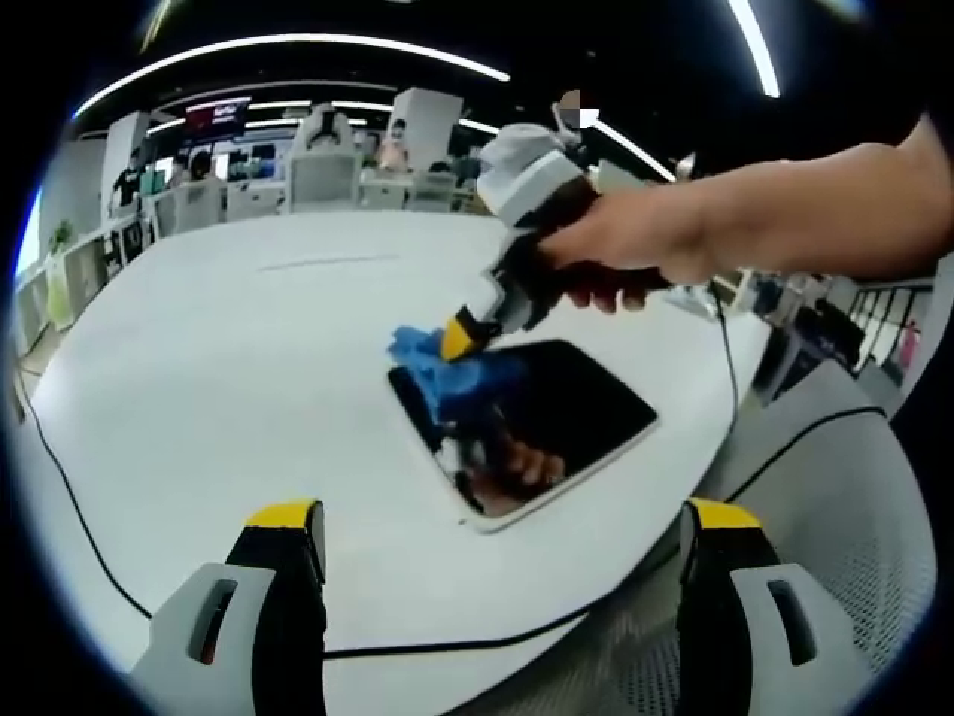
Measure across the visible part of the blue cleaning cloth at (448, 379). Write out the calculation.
Real size ≈ 10.0 cm
Endpoints: (394, 360), (497, 397)
Size in pixels = √((497 - 394)² + (397 - 360)²) = 109 px
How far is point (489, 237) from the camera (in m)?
0.90
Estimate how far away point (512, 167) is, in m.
0.18
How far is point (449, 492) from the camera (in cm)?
18.6
